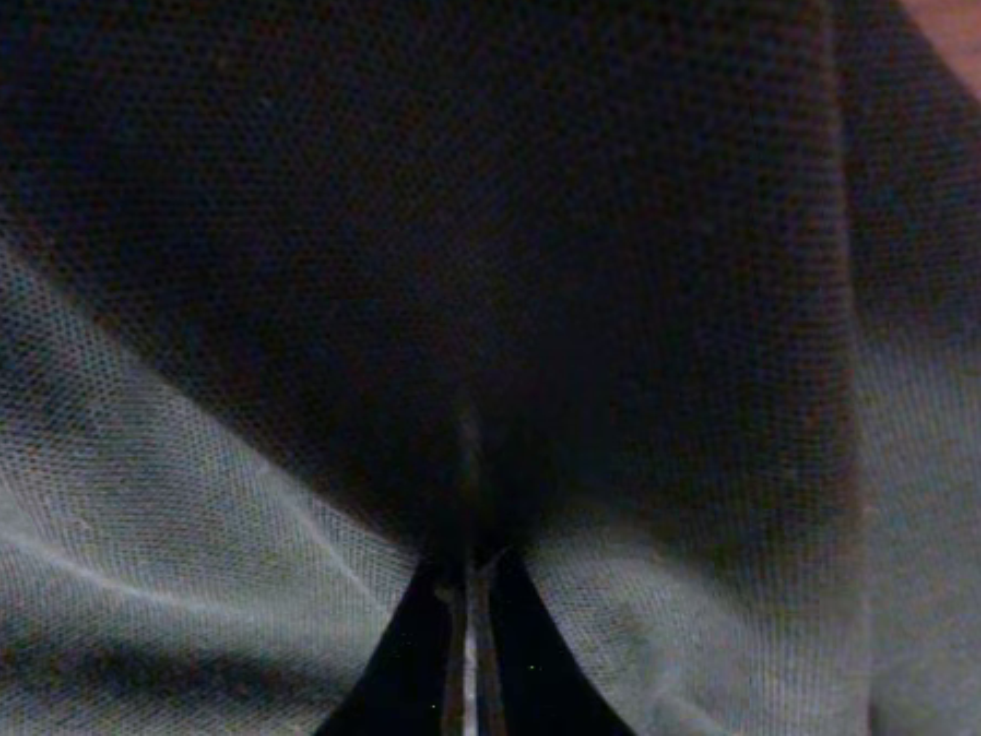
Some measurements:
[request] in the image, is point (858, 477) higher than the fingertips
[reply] yes
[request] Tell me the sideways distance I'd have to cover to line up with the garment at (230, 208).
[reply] 2.4cm left
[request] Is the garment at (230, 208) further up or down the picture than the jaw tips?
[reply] up
